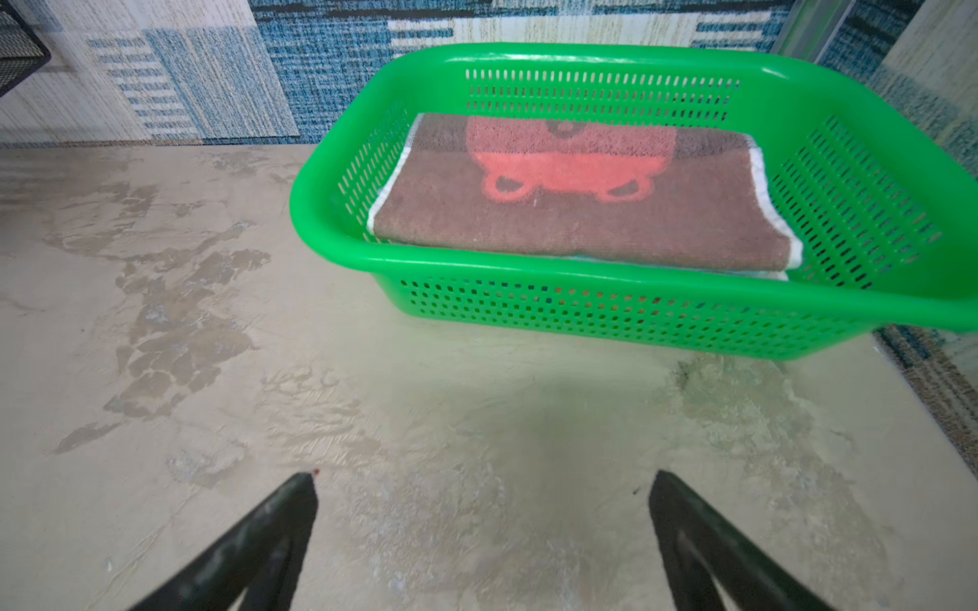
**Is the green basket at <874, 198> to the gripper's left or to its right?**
Right.

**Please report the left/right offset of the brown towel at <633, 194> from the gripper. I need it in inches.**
Right: 4 in.

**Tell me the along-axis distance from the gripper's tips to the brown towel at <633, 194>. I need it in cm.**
Roughly 17 cm.

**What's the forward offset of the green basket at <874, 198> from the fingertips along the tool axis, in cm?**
Roughly 16 cm.

